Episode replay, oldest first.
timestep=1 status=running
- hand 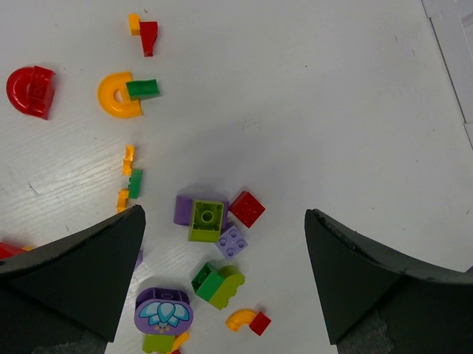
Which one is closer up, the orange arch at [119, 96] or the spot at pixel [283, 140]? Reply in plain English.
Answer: The nearer one is the orange arch at [119, 96].
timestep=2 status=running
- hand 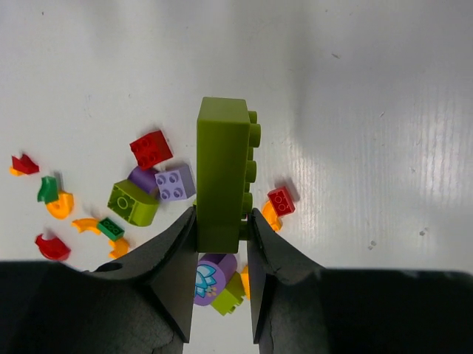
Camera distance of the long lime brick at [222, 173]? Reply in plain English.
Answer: Somewhere near 11.1 cm.
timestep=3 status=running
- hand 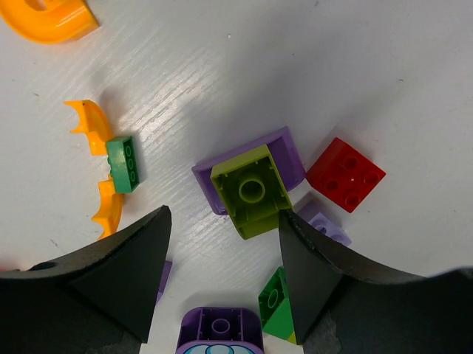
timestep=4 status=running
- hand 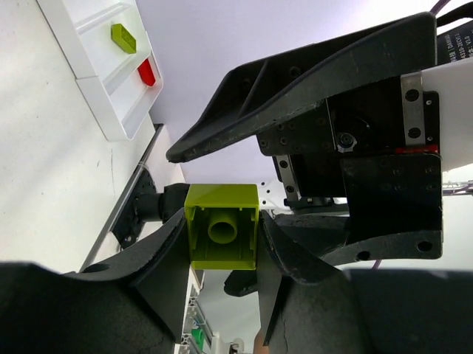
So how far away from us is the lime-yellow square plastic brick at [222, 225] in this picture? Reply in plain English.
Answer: It's roughly 13.7 cm from the lens.
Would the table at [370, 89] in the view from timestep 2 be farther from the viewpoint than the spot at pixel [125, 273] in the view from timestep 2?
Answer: Yep.
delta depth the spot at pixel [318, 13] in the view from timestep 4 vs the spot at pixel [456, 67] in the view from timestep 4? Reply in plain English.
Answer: The spot at pixel [318, 13] in the view from timestep 4 is farther by 48.7 cm.
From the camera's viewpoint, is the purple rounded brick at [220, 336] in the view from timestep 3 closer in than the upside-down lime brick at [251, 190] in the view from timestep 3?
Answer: Nope.
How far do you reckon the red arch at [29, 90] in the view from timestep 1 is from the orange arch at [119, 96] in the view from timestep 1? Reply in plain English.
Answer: 8.1 cm or so.
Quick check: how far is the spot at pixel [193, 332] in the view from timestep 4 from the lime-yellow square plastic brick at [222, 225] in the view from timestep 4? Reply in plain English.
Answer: Looks like 97.0 cm.
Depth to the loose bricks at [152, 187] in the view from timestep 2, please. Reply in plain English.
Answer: Approximately 30.5 cm.
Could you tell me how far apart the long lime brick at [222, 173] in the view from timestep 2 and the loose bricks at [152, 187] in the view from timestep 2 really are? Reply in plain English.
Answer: It comes to 21.2 cm.
